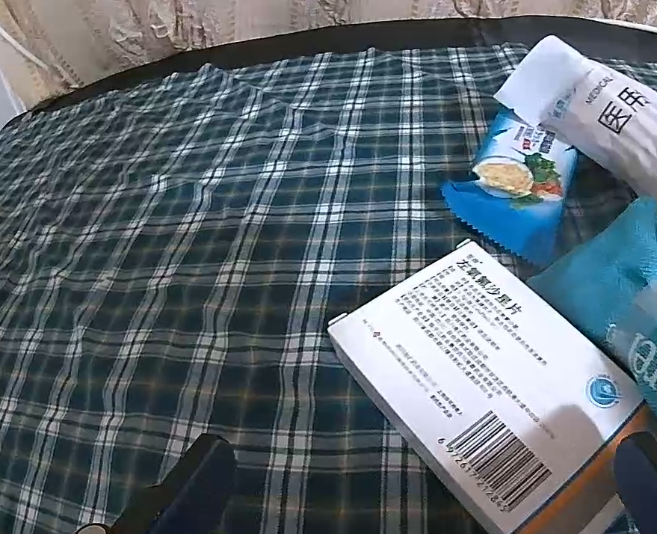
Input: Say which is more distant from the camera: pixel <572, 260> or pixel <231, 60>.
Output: Pixel <231, 60>
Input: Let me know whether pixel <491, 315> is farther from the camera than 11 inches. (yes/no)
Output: No
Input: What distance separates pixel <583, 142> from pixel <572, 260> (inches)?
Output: Around 3.4 inches
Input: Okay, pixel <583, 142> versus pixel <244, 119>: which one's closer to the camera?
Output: Pixel <583, 142>
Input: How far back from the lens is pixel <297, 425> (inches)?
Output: Around 5.9 inches
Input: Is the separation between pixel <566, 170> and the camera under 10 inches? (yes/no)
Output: Yes
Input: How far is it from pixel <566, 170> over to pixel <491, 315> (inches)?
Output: Around 3.9 inches
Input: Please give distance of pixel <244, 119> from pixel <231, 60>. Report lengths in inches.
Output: Around 5.6 inches
